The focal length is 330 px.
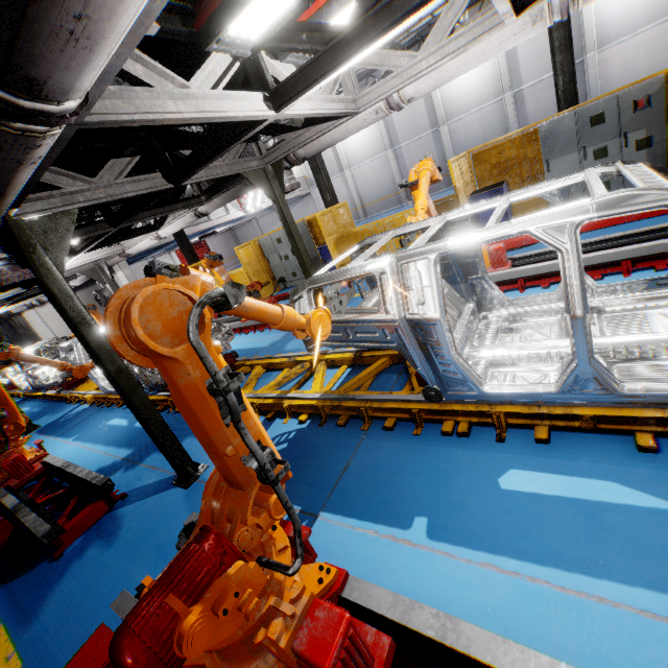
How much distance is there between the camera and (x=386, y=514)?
280 cm

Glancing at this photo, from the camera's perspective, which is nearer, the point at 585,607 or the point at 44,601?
the point at 585,607

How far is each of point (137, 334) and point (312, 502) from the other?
2.57 meters

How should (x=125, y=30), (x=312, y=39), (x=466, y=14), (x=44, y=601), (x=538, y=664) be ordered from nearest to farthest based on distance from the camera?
1. (x=125, y=30)
2. (x=538, y=664)
3. (x=312, y=39)
4. (x=44, y=601)
5. (x=466, y=14)

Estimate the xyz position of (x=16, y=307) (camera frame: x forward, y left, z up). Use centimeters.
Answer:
(1356, 1291, 108)

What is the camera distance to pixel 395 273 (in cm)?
286

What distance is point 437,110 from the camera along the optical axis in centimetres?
2222

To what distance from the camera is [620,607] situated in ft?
5.84

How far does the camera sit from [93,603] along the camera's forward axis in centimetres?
313

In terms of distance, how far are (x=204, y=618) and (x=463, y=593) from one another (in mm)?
1590

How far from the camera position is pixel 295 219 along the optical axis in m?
32.5

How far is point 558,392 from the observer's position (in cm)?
247

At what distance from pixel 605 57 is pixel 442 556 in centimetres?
2619

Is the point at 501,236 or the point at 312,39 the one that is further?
the point at 312,39

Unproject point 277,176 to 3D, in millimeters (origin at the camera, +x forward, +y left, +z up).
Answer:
(6078, 1035, 2859)

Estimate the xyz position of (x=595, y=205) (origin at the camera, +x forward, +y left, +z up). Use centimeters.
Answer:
(204, -159, 79)

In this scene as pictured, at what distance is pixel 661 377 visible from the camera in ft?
8.43

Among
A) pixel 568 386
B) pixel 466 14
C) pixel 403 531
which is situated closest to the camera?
pixel 568 386

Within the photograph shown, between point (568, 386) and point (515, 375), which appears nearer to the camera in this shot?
point (568, 386)

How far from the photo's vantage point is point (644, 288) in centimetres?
336

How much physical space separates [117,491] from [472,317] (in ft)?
17.7

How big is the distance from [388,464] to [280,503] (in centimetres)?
168

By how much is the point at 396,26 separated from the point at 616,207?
2.09 meters
